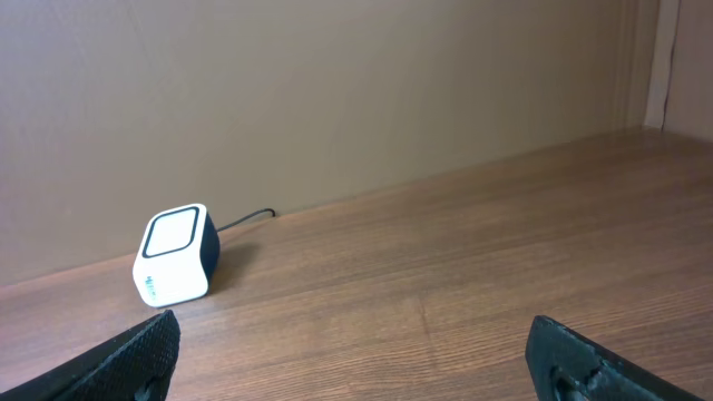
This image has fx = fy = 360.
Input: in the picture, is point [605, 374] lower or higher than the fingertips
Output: lower
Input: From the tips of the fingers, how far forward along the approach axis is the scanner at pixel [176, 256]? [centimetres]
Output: 30.8
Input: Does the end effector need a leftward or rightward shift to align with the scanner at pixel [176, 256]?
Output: left
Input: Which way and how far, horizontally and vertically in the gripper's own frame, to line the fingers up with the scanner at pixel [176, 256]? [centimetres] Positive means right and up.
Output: (-22.4, -18.2)
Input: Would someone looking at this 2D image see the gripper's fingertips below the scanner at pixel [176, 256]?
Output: yes
